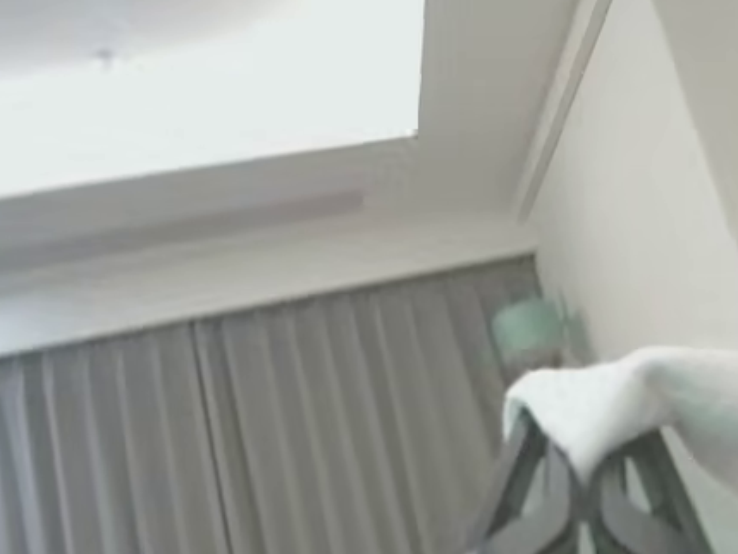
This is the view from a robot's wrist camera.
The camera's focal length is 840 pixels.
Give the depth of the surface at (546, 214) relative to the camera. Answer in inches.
~142.2 in

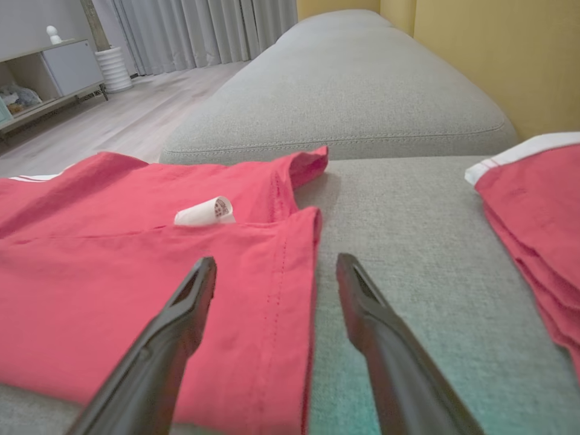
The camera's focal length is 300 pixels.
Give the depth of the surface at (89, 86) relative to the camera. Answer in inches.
~94.0 in

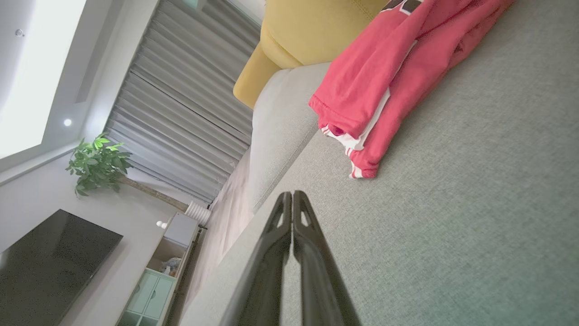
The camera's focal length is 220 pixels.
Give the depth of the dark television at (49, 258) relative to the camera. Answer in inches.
~74.9 in

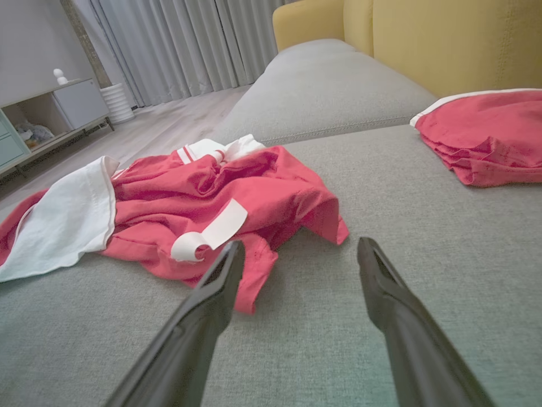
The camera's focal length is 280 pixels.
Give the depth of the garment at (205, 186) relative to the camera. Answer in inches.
~10.4 in

